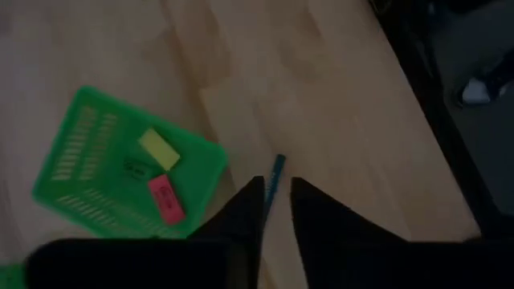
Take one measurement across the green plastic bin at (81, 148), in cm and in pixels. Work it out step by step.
Real size ~ 15.3 cm
Edges: (53, 142), (205, 211)
Size in the image = sqrt((205 - 53)**2 + (211 - 142)**2) = 167 px
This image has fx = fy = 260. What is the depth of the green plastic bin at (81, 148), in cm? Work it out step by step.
Depth = focal length * real size / size in the image = 260 * 15.3 / 167 = 23.8 cm
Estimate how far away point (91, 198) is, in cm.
26.7
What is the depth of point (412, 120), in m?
0.257
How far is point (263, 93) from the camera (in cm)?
27.6
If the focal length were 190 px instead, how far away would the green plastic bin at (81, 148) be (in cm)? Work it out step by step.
Depth = focal length * real size / size in the image = 190 * 15.3 / 167 = 17.4 cm
